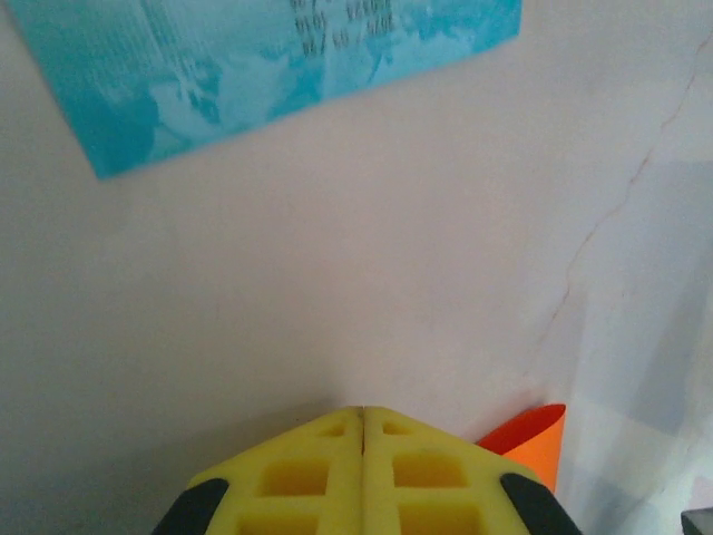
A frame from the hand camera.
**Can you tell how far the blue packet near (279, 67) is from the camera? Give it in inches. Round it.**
3 in

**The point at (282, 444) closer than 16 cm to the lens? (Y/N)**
Y

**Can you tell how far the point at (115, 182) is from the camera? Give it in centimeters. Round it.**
6 cm

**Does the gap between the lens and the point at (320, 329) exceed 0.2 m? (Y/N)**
N

